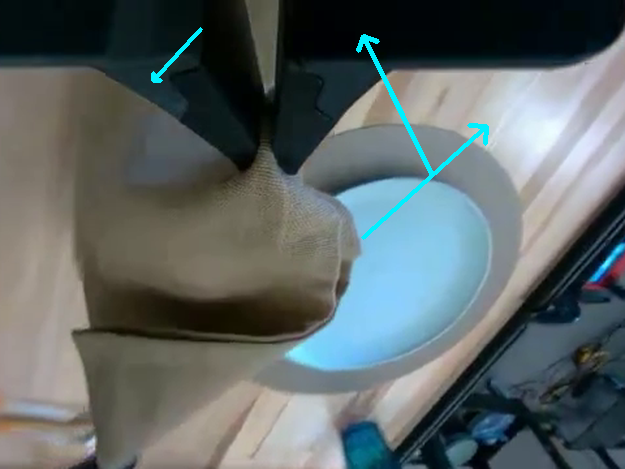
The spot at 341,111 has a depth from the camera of 0.071 m.
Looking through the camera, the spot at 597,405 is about 2.557 m away.
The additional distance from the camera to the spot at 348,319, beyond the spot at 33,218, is 0.147 m.
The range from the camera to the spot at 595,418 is 2.550 m.
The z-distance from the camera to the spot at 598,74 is 0.394 m.
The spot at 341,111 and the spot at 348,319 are 0.445 m apart.
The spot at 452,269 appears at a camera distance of 0.487 m.
